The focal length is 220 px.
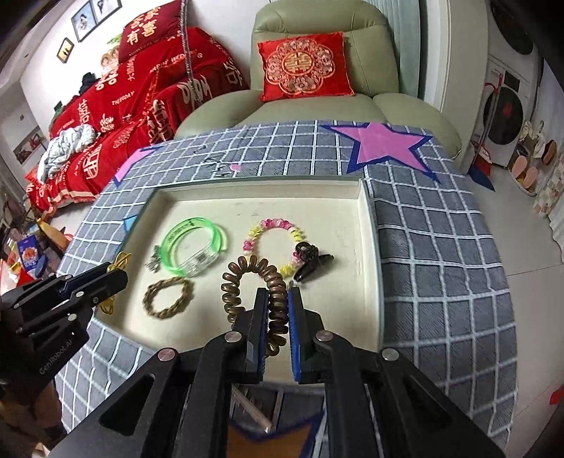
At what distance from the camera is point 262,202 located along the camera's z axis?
271 millimetres

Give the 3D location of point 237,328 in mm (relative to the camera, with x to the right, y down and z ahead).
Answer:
(-16, 36, 84)

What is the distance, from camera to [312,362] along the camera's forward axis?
0.212 ft

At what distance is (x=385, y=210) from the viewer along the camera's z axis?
238mm

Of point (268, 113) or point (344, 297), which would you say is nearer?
point (344, 297)

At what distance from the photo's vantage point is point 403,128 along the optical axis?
0.351m

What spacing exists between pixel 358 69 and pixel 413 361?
3.592ft

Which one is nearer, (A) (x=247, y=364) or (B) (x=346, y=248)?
(A) (x=247, y=364)

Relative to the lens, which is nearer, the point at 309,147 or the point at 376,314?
the point at 376,314

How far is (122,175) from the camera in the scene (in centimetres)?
42.2

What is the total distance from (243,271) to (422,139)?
0.428m

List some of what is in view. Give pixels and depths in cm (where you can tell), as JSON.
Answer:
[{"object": "tray", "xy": [367, 226], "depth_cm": 20.6}, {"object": "brown coil", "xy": [254, 278]}]

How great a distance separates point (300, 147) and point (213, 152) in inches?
6.49

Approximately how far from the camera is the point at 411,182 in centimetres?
26.3

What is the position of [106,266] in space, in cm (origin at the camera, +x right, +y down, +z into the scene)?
(-14.9, 2.3, 14.6)

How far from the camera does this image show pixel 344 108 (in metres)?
0.632

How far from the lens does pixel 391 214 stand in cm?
23.3

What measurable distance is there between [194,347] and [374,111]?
832mm
